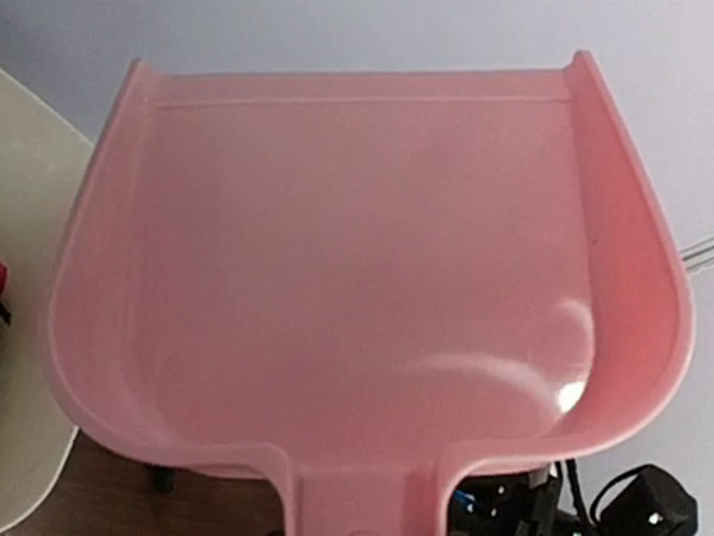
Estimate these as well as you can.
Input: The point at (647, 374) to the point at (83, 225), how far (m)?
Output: 0.129m
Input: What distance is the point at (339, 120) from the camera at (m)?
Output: 0.161m
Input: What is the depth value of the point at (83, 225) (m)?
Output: 0.125m
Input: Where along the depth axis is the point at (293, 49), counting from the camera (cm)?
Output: 51.1cm
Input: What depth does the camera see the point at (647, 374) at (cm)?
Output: 10.4cm
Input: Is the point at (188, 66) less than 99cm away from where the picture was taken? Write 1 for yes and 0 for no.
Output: 1
